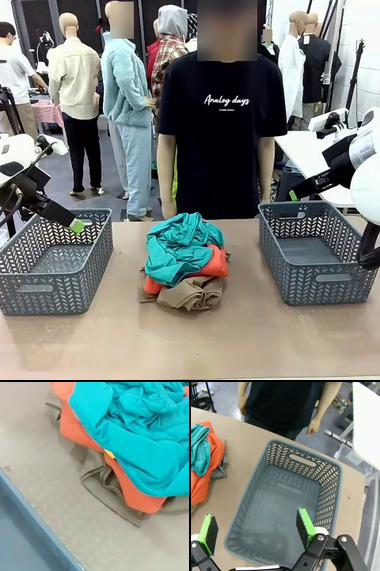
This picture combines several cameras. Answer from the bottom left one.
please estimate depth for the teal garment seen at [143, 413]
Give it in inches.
Approx. 13 inches

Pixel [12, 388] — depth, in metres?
Approx. 0.49 metres

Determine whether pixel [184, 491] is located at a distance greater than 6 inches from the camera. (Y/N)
Y

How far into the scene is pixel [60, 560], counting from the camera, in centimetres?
Approx. 37 centimetres

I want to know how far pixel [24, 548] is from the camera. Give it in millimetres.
Approx. 378 millimetres

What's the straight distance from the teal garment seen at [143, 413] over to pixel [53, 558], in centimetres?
Approx. 24 centimetres

